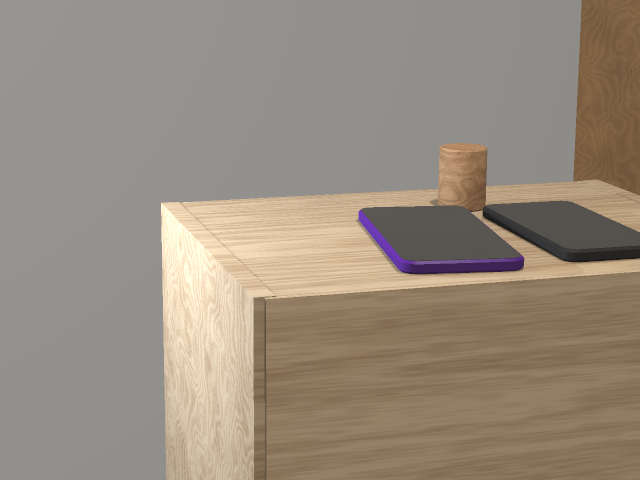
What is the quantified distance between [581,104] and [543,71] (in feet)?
4.85

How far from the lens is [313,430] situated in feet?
2.73

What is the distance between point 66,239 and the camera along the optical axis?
11.402ft

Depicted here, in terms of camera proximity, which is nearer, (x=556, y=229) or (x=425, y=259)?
(x=425, y=259)

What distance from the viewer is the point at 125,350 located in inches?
141.37

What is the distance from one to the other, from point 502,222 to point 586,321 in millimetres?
135

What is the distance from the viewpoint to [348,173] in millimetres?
3710

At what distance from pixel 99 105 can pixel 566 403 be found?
2677 mm

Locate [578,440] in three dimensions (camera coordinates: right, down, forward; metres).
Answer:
(0.158, 0.123, 0.886)

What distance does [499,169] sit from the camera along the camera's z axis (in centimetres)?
386.9

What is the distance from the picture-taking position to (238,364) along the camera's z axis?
85.2cm

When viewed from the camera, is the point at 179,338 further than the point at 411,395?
Yes

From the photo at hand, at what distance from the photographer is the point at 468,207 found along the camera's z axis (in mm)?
1037

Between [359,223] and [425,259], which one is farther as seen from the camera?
[359,223]

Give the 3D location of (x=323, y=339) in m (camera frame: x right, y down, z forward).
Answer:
(0.002, 0.057, 0.822)

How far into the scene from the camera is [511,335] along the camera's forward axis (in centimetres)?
85.7

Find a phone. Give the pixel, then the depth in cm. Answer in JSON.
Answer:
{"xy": [438, 240], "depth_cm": 91.4}

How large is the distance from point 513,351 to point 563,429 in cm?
6.3
